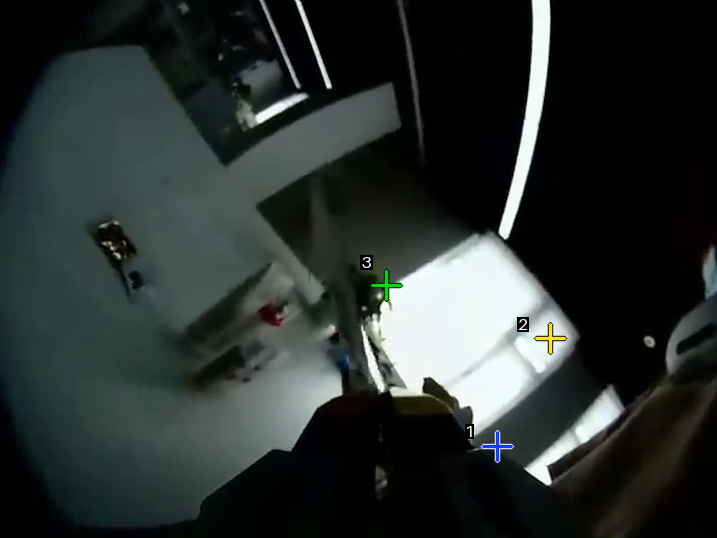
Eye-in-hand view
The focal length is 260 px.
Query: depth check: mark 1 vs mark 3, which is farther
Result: Mark 3 is deeper.
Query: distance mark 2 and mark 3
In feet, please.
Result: Best guess: 6.0 feet.
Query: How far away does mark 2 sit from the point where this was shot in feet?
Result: Mark 2 sits about 6.5 feet away.
